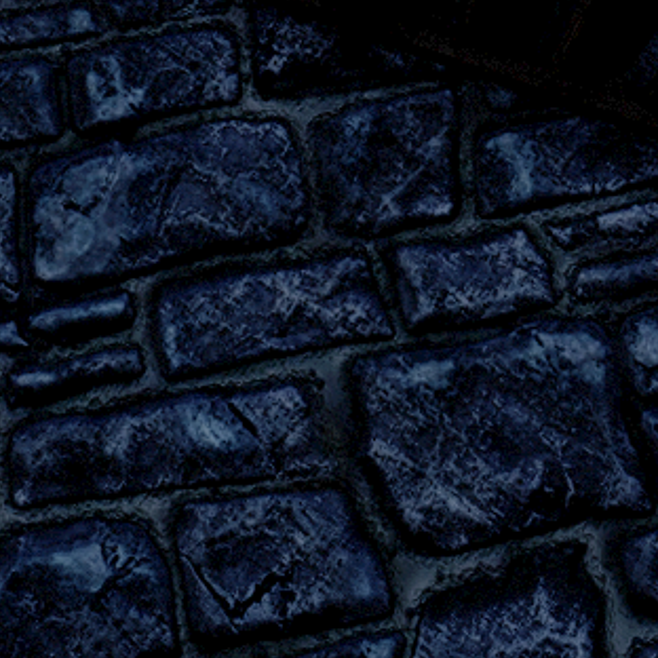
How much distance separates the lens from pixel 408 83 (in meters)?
2.80

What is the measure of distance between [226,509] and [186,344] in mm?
662

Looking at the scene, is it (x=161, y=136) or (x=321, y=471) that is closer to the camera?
(x=321, y=471)

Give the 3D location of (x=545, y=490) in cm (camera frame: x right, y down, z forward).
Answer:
(86, 63, 260)

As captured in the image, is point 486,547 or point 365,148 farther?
point 365,148

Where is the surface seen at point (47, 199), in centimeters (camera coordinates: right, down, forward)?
(-112, -54, 290)

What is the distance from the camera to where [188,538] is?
2724 millimetres

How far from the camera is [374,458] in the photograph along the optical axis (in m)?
2.68

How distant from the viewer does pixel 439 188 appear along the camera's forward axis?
9.02ft

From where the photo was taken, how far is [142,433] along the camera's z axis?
9.11 ft

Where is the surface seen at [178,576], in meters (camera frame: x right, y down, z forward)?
(-0.55, 0.94, 2.72)

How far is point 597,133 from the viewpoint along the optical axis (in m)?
2.70

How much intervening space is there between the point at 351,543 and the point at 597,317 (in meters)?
1.33

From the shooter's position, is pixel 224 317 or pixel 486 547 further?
pixel 224 317

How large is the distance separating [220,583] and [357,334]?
3.56ft

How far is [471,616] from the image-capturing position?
2.59 m

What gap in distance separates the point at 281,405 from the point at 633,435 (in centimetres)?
141

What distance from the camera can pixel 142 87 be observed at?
9.53 ft

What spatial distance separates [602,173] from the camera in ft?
8.81

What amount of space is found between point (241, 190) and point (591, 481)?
72.4 inches

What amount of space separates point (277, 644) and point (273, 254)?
151cm
